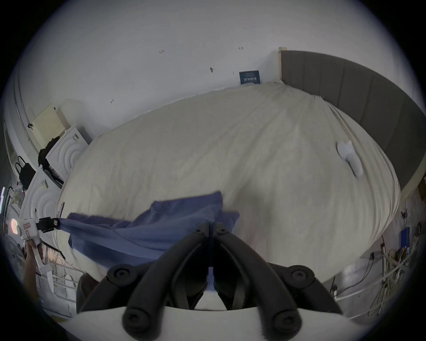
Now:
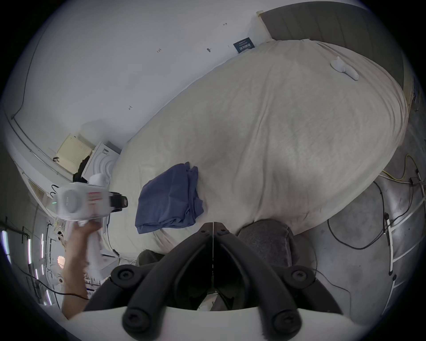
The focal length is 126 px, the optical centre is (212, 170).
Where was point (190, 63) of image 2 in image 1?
[187, 77]
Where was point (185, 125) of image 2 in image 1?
[145, 159]
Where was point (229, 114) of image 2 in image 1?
[191, 175]
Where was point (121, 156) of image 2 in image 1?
[88, 150]
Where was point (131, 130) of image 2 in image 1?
[107, 125]
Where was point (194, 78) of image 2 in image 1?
[184, 94]
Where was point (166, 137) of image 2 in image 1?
[124, 162]
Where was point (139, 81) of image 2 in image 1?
[131, 77]
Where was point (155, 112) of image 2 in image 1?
[135, 115]
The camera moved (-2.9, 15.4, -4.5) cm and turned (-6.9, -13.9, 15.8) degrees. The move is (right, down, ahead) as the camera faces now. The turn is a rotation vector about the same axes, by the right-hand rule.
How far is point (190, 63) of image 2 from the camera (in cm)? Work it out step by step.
In image 1: (187, 77)
Lens distortion: too large to triangulate
Depth by eye: about 85.0 cm
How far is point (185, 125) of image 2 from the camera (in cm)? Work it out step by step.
In image 1: (145, 159)
Lens distortion: too large to triangulate
Depth by eye: about 50.4 cm
